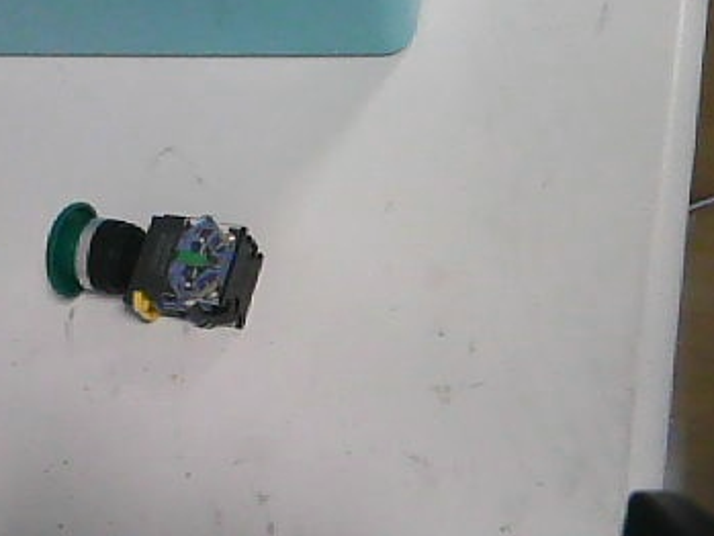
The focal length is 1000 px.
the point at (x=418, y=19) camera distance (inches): 16.5
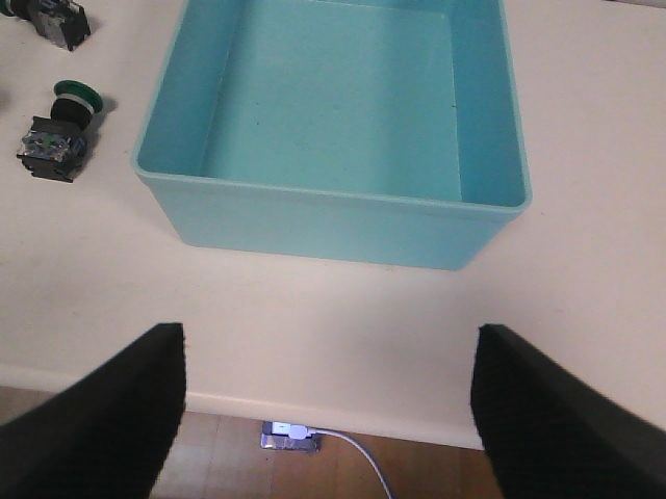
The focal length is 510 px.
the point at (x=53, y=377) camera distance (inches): 13.1
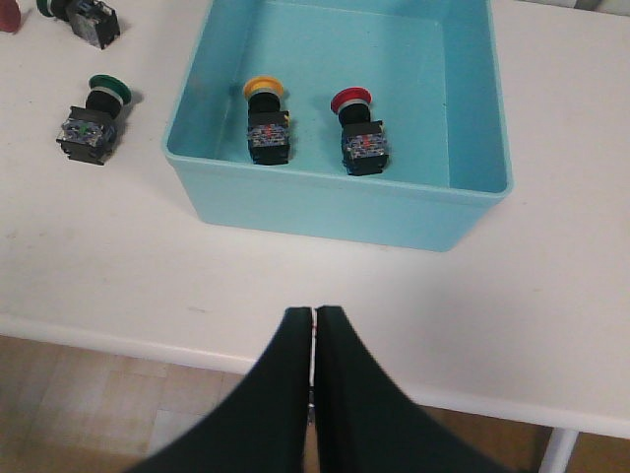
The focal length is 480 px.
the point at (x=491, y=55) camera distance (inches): 15.4
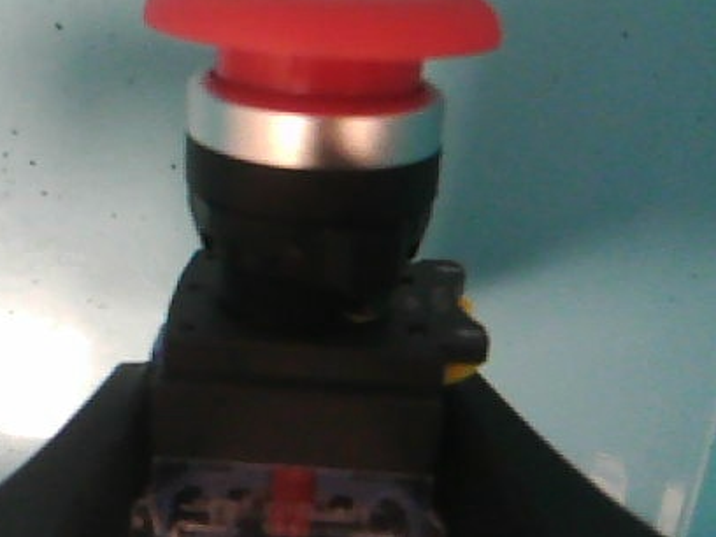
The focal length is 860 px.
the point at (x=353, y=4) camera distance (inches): 2.9
